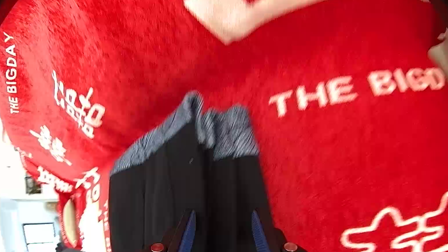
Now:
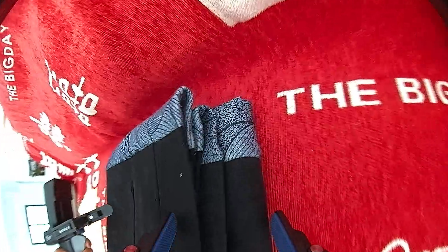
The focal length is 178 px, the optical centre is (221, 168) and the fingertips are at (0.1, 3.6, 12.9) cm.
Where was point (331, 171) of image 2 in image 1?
[319, 158]
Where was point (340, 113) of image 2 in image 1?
[323, 109]
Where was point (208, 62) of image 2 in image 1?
[208, 75]
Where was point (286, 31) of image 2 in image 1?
[274, 44]
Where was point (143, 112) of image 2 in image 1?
[148, 123]
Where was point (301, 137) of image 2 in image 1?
[292, 133]
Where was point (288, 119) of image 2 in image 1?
[280, 119]
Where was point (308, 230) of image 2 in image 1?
[306, 210]
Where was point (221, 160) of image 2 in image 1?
[231, 156]
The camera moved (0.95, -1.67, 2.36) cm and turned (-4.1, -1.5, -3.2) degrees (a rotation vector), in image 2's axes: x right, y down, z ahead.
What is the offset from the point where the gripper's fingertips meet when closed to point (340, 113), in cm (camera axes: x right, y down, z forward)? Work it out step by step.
In image 1: (323, 109)
Lens distortion: noticeable, but triangulation still works here
Without the rotation = (323, 109) rotated by (4.1, 1.5, 3.2) degrees = (336, 100)
Parallax in y = 100 - 113 = -13 px
Pixels from centre = 100 - 168 = -68 px
Depth = (focal length * move down - pixels from centre * move ahead) / parallax = (178 * (-1.67) - (-68) * 2.36) / (-13) = (-297.26 - (-160.48)) / (-13) = -136.78 / (-13) = 10.5 cm
Right of the camera ~ 8.7 cm
Down from the camera ~ -4.1 cm
From the fingertips = (right, down, depth) - fingertips = (8.7, -4.1, 10.5) - (0.1, 3.6, 12.9) = (8.6, -7.7, -2.4) cm
Between the fingers? no
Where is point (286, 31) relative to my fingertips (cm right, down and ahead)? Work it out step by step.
In image 1: (274, 44)
Lens distortion: too large to triangulate
Estimated depth ~ 11.6 cm
Right of the camera ~ 5.8 cm
Down from the camera ~ -12.3 cm
From the fingertips = (right, down, depth) - fingertips = (5.8, -12.3, 11.6) - (0.1, 3.6, 12.9) = (5.7, -15.9, -1.3) cm
Between the fingers? no
